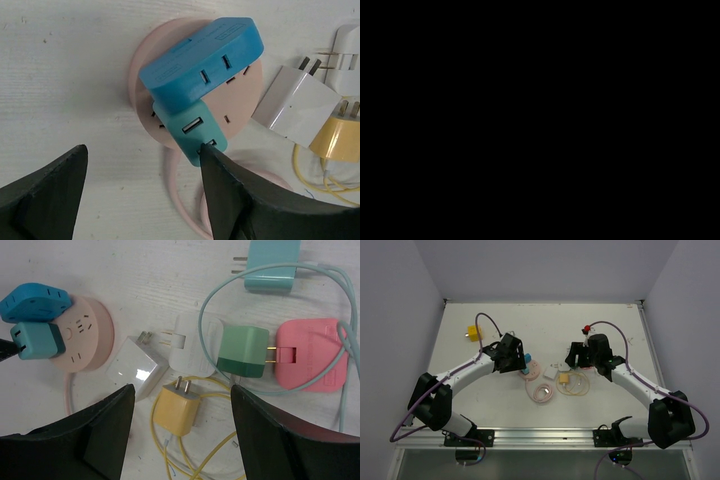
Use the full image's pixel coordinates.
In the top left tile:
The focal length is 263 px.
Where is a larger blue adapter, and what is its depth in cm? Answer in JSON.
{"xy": [205, 58], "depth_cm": 12.2}
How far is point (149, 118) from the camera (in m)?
0.190
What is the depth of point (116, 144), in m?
0.219
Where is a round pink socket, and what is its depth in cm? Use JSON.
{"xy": [245, 99], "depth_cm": 20.3}
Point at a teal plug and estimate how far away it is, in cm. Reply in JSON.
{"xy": [189, 128], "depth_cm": 14.5}
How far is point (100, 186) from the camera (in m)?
0.228
